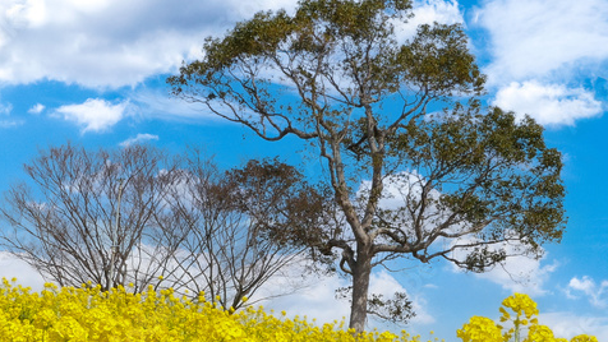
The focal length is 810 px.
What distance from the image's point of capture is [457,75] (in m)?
24.7

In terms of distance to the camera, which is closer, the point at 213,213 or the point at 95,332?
the point at 95,332

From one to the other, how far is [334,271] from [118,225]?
301 inches

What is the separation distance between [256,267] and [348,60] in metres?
7.55

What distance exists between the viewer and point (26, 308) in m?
11.9

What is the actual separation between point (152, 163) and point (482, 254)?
11.2 meters

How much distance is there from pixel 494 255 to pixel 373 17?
809 cm

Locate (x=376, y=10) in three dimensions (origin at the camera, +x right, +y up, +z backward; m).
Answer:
(2.15, 4.77, -24.71)

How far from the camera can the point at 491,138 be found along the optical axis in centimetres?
2380

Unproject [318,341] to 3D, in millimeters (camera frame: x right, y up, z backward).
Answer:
(204, -2381, -11139)

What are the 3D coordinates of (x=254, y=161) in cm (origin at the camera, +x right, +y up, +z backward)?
(-155, 29, -2538)

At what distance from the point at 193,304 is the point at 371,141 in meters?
12.6

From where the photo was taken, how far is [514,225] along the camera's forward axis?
950 inches

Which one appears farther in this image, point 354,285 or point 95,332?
point 354,285

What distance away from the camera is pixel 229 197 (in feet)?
84.2

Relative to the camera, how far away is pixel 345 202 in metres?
23.6

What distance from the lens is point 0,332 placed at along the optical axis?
6.42 meters

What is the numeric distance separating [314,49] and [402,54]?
2.63 metres

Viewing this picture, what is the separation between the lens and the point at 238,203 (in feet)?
83.7

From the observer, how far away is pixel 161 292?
13.3m
